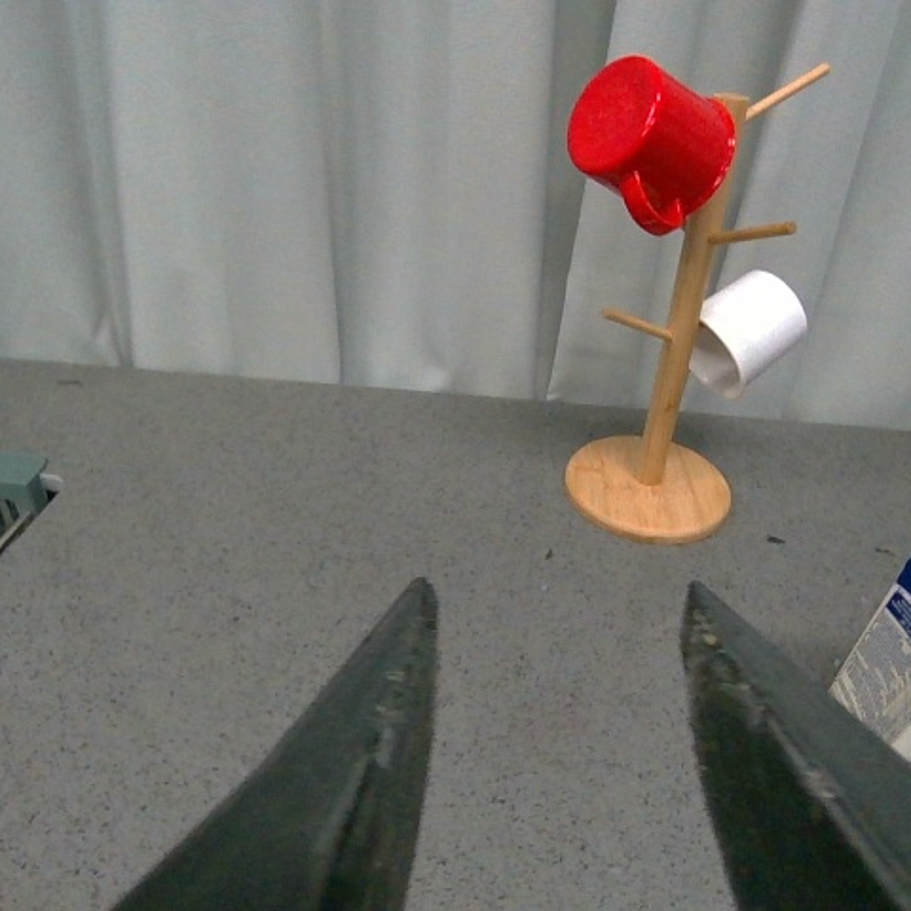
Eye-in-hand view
would the red cup at [655, 141] be more than 4 centimetres across
yep

how big is the red cup at [655, 141] lengthwise
In centimeters, please.
approx. 9.3 centimetres

Camera-to-red cup at [655, 141] range, in centimeters?
approx. 39.8 centimetres

